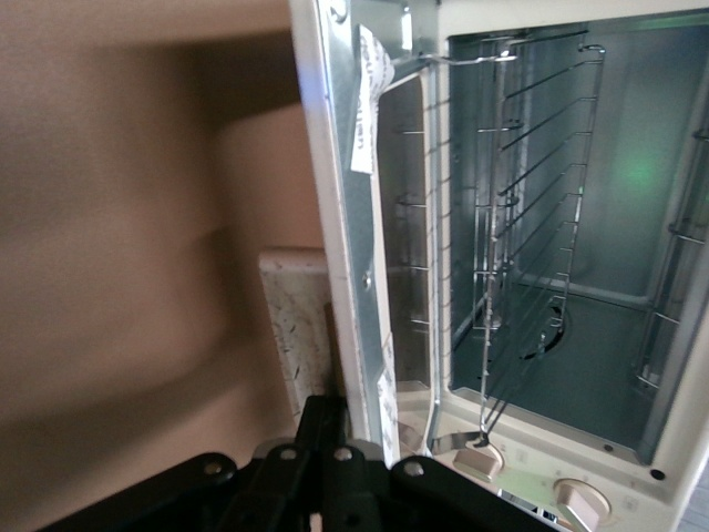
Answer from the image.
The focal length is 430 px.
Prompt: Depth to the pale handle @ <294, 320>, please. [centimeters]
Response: Roughly 14.5 cm.

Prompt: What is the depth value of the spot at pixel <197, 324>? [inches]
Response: 7.3 in from the camera.

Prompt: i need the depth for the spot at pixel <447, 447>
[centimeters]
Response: That's 35.8 cm.

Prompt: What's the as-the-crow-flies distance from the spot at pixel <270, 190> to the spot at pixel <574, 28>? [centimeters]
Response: I get 17.7 cm.

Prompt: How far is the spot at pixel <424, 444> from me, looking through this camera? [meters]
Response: Around 0.323 m.

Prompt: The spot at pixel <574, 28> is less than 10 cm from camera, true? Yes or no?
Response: No.

